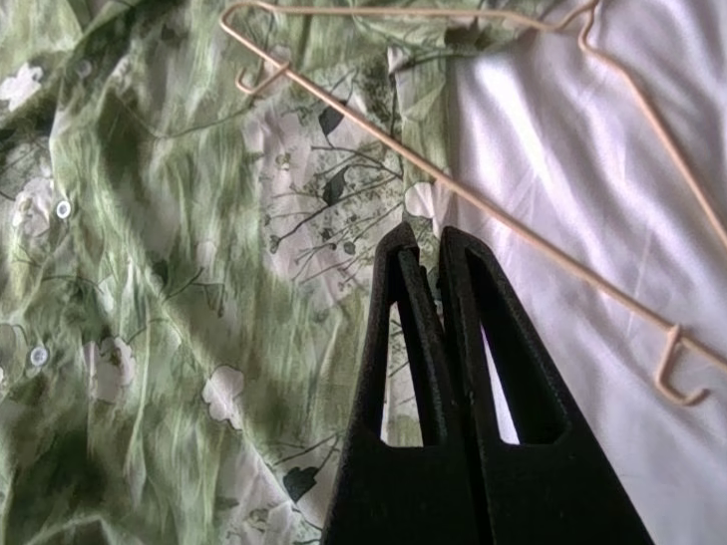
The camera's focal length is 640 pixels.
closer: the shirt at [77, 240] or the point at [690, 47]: the point at [690, 47]
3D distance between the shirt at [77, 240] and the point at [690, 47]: 392 millimetres
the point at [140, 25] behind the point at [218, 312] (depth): 71 millimetres
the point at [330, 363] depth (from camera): 354 millimetres
